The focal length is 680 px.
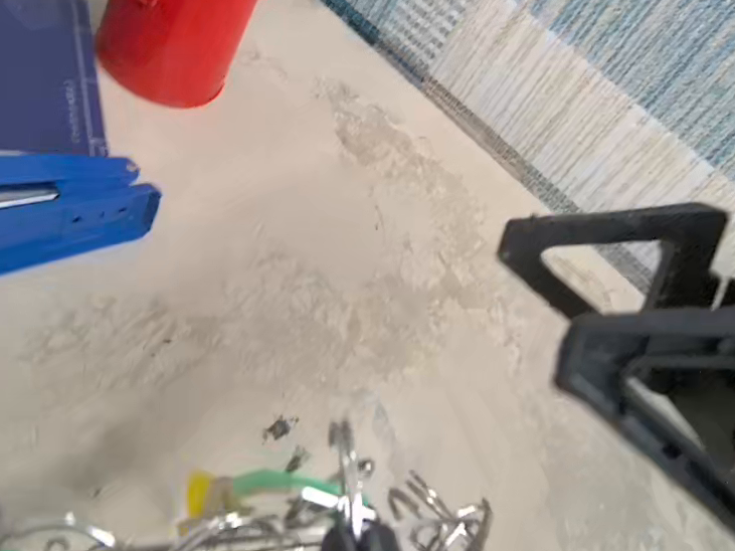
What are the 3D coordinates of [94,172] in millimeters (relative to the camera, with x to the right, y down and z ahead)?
(-143, -52, 346)

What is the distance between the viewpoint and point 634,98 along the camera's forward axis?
0.60 meters

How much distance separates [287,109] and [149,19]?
13.3 centimetres

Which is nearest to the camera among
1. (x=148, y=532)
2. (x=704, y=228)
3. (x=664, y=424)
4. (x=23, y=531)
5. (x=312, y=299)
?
(x=664, y=424)

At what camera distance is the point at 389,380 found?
403 mm

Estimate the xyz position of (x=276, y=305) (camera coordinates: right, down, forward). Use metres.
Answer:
(-0.054, 0.013, 0.393)

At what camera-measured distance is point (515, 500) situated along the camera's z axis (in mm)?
399

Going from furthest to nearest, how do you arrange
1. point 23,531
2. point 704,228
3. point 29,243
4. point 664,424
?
point 29,243 > point 23,531 > point 704,228 > point 664,424

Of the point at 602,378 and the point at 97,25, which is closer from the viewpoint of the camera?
the point at 602,378

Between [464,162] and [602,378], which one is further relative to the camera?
[464,162]

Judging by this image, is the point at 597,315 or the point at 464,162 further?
the point at 464,162

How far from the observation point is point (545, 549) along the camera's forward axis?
391 millimetres

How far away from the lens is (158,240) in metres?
0.38

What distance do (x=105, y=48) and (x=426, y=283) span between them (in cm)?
25.9

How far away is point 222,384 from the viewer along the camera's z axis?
347 millimetres

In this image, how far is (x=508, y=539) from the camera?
1.253 ft

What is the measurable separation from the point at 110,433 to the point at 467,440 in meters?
0.20

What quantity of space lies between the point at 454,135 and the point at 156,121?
0.28 m

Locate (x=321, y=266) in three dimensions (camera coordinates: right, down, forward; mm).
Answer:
(-30, -8, 427)

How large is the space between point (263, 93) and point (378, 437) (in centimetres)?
26.2

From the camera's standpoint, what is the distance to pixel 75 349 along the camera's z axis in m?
0.32

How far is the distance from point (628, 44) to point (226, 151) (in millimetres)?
369

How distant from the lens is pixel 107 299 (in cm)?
34.1
